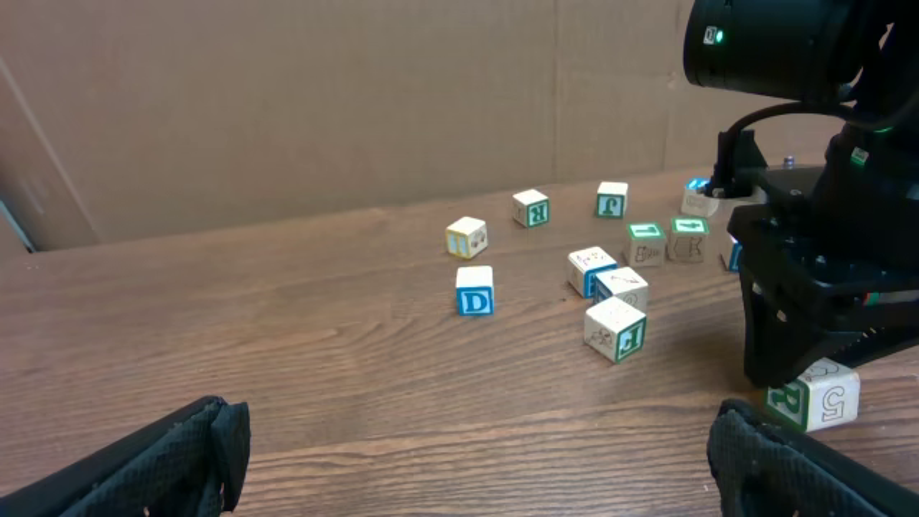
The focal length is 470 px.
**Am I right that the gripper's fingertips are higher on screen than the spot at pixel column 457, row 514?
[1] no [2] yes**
[2] yes

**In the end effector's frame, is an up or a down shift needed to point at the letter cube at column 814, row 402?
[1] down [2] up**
[1] down

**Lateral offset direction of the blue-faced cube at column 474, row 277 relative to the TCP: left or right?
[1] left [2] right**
[2] right

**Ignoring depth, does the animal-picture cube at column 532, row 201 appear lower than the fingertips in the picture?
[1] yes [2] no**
[2] no

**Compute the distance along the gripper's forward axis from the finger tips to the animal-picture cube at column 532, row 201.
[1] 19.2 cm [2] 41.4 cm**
[2] 41.4 cm

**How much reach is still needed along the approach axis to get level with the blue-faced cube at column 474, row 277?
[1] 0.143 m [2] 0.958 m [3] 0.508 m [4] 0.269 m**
[4] 0.269 m

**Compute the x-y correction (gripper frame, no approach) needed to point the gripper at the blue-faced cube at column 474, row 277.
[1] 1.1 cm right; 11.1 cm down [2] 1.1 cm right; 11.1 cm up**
[1] 1.1 cm right; 11.1 cm down

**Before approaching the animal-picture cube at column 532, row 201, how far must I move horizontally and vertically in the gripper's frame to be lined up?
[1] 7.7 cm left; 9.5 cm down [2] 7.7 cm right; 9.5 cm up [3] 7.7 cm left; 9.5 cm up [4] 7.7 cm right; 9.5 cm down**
[4] 7.7 cm right; 9.5 cm down

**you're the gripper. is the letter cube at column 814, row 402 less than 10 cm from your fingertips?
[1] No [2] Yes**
[1] No

